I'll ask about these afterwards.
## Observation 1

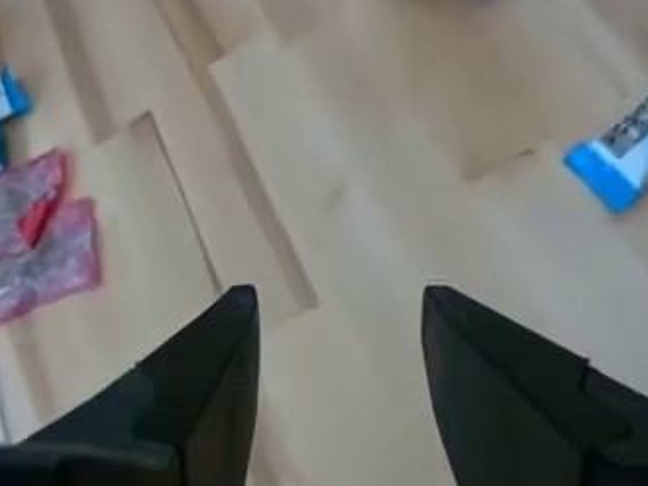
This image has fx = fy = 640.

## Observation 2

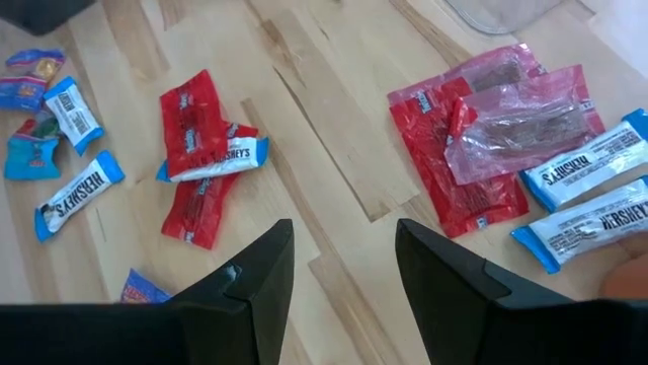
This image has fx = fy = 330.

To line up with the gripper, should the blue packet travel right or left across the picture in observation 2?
right
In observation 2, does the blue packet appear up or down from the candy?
up
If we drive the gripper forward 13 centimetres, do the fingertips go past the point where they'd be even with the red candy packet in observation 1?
no
